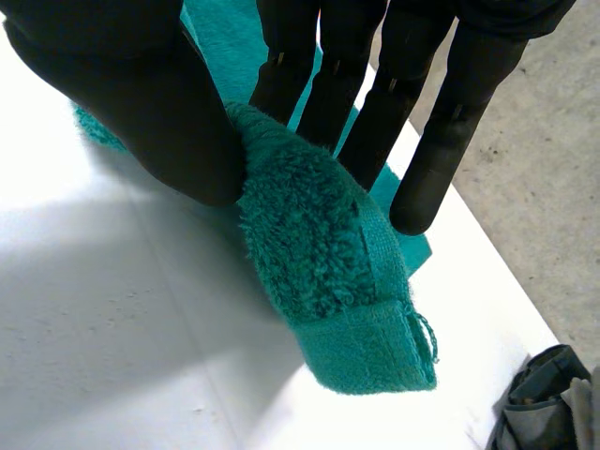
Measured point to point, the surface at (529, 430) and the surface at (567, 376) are 10.4 centimeters apart.
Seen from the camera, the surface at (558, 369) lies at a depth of 32.4 centimeters.
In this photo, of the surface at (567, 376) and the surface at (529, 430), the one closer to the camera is the surface at (529, 430).
